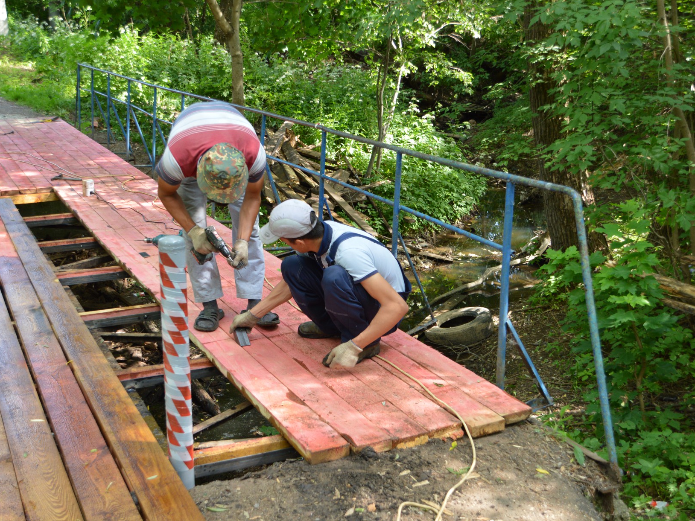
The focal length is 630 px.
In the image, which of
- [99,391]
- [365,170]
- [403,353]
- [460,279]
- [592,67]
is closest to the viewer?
[99,391]

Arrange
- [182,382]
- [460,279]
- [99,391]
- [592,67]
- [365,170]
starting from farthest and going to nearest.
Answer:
1. [365,170]
2. [460,279]
3. [592,67]
4. [99,391]
5. [182,382]

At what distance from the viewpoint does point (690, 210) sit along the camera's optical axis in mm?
4368

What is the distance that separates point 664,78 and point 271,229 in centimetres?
330

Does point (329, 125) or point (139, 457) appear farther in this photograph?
point (329, 125)

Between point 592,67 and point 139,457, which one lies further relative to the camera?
point 592,67

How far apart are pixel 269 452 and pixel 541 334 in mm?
4216

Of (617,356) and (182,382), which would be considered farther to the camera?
(617,356)

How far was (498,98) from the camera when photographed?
15.0m

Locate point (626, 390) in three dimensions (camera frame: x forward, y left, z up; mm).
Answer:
(4549, -1991, -931)

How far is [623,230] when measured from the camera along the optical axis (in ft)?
13.9

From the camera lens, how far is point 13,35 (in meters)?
18.1

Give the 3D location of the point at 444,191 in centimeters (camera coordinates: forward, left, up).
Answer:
(1092, -166, 118)

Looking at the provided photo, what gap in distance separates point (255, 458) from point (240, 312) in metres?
1.47

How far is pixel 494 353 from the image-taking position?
6070mm

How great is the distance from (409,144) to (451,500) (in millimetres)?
10351

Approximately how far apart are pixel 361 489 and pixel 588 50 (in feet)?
11.9

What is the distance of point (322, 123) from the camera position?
11695mm

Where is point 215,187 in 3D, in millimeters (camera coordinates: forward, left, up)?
(3190, 665, 369)

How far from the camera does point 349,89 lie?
516 inches

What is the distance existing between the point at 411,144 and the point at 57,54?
30.6 feet

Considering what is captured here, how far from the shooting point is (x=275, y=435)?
299 centimetres

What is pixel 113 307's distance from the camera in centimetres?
696
